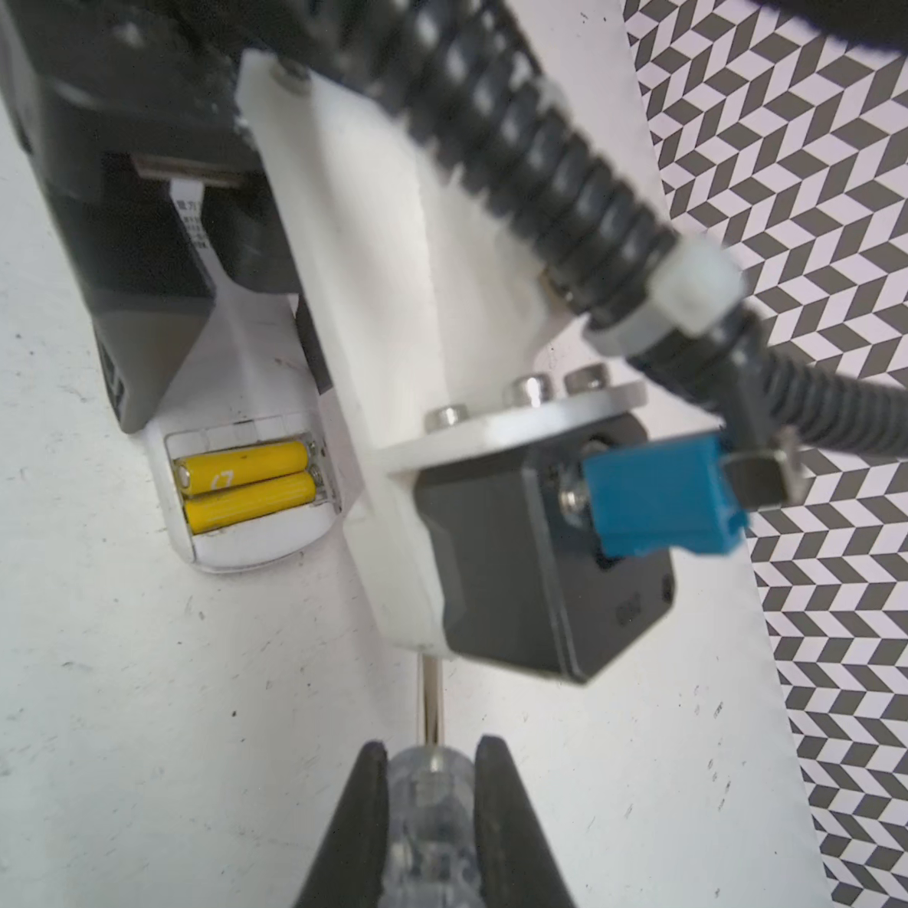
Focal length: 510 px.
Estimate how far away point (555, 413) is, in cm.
7.2
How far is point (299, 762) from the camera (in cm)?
17.4
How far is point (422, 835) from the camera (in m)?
0.076
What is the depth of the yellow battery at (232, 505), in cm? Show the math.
Actual size ~ 4.1 cm
Endpoints: (186, 518), (315, 483)
Size in pixels = sqrt((315 - 186)**2 + (518 - 483)**2) = 134 px
Distance = focal length * actual size / size in pixels = 510 * 4.1 / 134 = 15.6 cm
